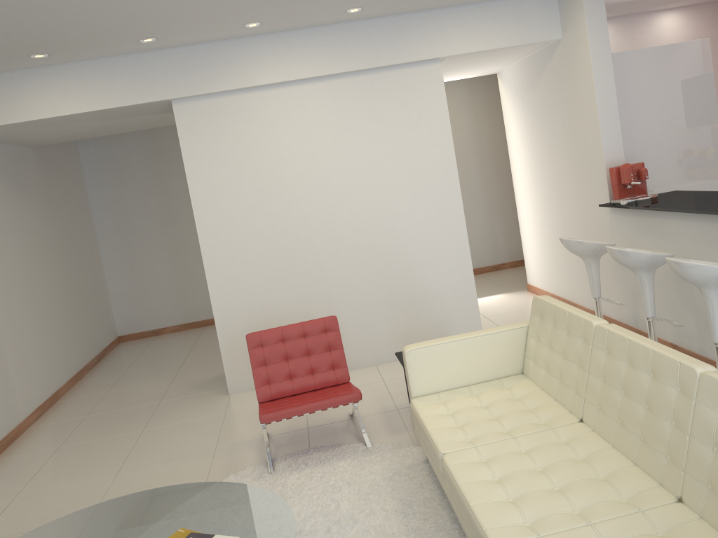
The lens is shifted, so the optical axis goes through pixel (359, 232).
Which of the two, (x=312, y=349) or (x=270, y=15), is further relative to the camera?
(x=270, y=15)

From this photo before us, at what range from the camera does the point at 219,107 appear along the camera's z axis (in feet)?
18.4

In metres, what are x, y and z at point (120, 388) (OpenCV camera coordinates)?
(-2.55, 1.68, 6.66)

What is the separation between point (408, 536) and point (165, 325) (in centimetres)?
673

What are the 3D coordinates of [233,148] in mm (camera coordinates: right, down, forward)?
(-1145, -767, 5646)

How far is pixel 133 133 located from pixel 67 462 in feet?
17.1

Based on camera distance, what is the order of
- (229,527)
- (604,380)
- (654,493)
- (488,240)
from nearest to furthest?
(654,493) → (229,527) → (604,380) → (488,240)

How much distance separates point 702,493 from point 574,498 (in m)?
0.46

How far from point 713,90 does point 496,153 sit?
3920 mm

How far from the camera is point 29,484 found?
15.0 feet

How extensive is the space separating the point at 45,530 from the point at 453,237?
4.06 metres

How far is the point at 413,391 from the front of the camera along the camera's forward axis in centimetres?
379

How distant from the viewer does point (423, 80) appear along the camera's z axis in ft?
19.0

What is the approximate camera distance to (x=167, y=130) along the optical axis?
8.89 metres

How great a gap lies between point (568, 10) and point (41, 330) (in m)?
6.13

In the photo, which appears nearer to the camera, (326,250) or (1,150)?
(326,250)

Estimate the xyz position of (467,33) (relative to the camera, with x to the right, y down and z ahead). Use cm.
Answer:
(100, -183, 572)

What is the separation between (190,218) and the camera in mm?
9015

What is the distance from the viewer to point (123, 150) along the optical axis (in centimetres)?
884

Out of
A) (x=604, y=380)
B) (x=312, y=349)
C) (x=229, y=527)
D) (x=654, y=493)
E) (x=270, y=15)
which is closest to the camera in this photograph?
(x=654, y=493)

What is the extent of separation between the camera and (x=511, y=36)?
5765 mm

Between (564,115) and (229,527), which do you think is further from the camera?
(564,115)

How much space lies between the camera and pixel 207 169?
5636mm
